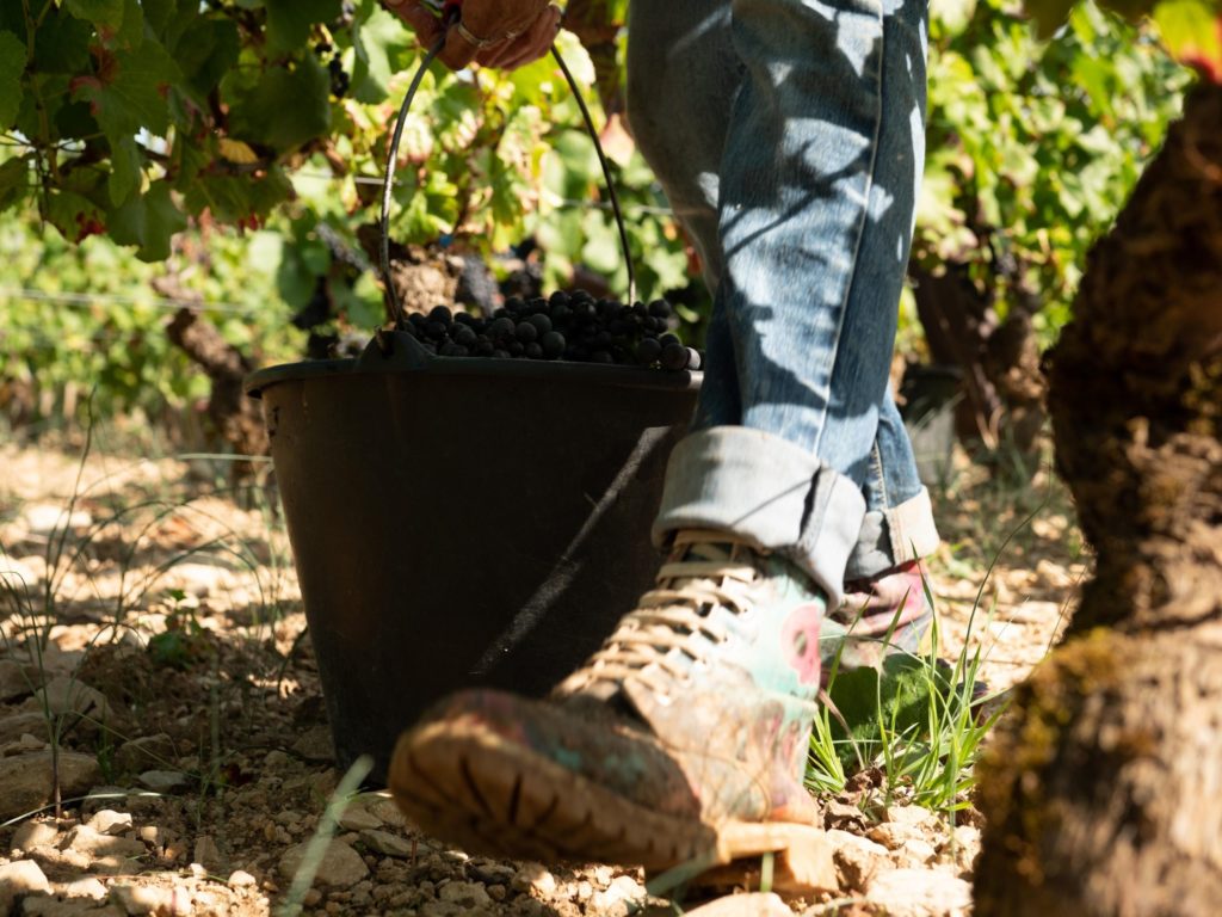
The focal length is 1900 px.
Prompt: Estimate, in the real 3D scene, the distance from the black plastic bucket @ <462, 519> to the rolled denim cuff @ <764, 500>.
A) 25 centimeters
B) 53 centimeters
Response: A

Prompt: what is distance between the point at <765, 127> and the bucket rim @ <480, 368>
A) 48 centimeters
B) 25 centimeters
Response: B

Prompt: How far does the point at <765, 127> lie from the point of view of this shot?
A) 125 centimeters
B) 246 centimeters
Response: A

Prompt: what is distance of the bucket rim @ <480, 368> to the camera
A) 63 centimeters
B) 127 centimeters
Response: B

